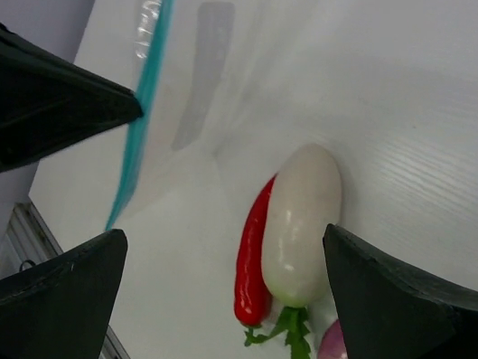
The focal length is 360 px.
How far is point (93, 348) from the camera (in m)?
0.115
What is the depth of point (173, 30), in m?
0.464
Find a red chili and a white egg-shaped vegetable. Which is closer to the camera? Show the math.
Red chili: pixel (254, 297), depth ≈ 30.1 cm
White egg-shaped vegetable: pixel (305, 195), depth ≈ 26.3 cm
Depths: 26.3 < 30.1
Closer: white egg-shaped vegetable
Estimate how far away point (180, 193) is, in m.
0.416
